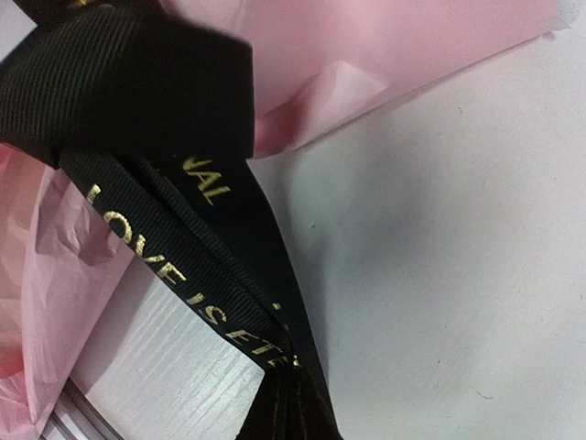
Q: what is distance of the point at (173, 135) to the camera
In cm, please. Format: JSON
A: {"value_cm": 7}
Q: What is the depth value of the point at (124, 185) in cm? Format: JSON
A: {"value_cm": 7}
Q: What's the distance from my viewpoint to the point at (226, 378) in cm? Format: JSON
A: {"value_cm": 13}
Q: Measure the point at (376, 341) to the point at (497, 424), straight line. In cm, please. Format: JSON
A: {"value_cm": 9}
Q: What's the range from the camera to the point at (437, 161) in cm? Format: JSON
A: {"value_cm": 13}
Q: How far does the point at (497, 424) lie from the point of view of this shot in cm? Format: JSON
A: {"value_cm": 11}
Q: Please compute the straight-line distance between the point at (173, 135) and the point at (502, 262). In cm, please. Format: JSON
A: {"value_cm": 14}
